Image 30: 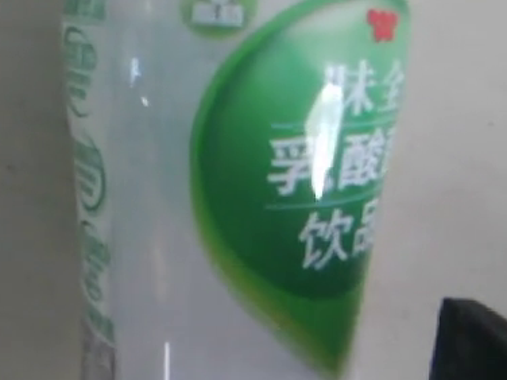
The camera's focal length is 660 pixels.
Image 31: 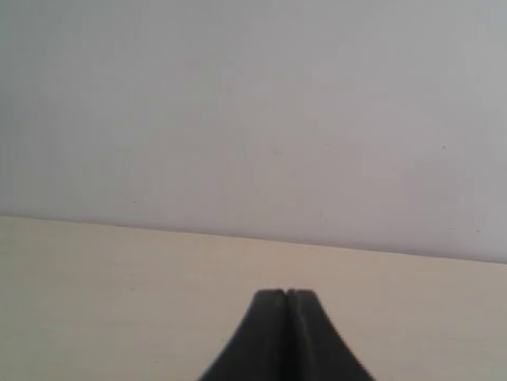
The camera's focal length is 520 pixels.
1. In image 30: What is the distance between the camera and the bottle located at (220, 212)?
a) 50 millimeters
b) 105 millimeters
b)
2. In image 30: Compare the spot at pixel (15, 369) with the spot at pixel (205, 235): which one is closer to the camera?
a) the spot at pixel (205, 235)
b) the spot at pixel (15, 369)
a)
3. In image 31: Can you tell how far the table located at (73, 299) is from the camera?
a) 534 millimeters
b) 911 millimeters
a)
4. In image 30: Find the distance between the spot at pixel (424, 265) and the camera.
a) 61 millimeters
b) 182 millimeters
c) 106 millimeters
b)
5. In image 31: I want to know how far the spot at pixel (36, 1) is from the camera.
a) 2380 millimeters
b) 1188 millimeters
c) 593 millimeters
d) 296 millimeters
c)
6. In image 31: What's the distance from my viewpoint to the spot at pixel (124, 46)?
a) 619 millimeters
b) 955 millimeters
a)
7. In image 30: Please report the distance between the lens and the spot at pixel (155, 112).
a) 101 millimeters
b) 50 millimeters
a)
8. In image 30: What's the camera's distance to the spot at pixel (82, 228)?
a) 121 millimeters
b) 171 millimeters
a)
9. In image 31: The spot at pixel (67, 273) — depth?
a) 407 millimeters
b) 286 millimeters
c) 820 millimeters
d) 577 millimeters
d)
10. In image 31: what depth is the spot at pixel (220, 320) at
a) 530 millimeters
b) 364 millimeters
a)
